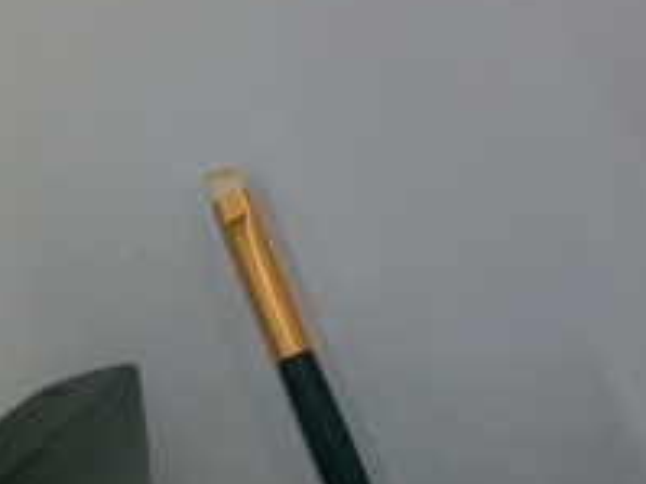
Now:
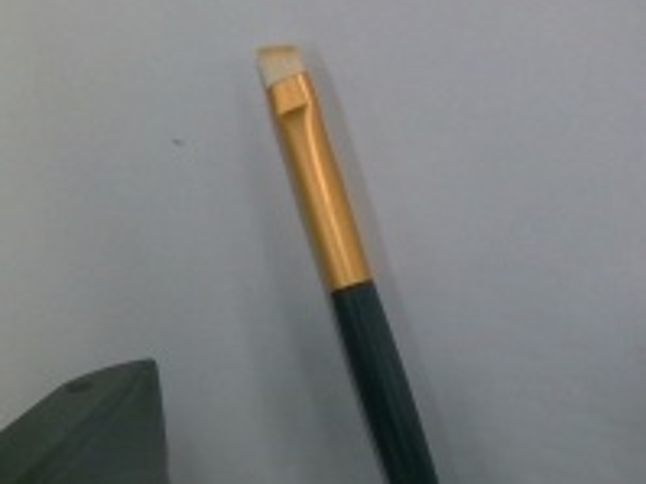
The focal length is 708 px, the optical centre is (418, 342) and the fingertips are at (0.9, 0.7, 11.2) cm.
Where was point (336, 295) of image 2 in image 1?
[282, 365]
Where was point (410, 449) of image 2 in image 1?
out of view
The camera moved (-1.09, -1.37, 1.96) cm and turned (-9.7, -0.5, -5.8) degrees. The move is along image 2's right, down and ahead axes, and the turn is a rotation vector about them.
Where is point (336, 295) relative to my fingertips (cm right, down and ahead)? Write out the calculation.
In image 1: (282, 365)
Lens distortion: small
Corrected for the turn = (282, 365) rotated by (9.7, 0.5, 5.8) degrees = (291, 231)
Shift in y = 231 - 295 = -64 px
Pixels from centre = 231 - 342 = -111 px
Depth = (focal length · move down - pixels from centre · move ahead) / shift = (708 · (-1.37) - (-111) · 1.96) / (-64) = (-969.96 - (-217.56)) / (-64) = -752.4 / (-64) = 11.8 cm
Right of the camera = (x - centre x) · depth / focal length = (336 - 418) · 11.8 / 708 = -1.4 cm
Down from the camera = (y - centre y) · depth / focal length = (295 - 342) · 11.8 / 708 = -0.8 cm
From the fingertips = (right, down, depth) - fingertips = (-1.4, -0.8, 11.8) - (0.9, 0.7, 11.2) = (-2.3, -1.5, 0.6) cm
Between the fingers? maybe
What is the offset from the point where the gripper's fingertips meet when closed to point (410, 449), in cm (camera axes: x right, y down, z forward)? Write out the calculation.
In image 1: out of view, so can't triangulate
Depth ≈ 11.8 cm
Right of the camera = (x - centre x) · depth / focal length = (410 - 418) · 11.8 / 708 = -0.1 cm
Down from the camera = (y - centre y) · depth / focal length = (449 - 342) · 11.8 / 708 = 1.8 cm
From the fingertips = (right, down, depth) - fingertips = (-0.1, 1.8, 11.8) - (0.9, 0.7, 11.2) = (-1.0, 1.1, 0.6) cm
Between the fingers? maybe
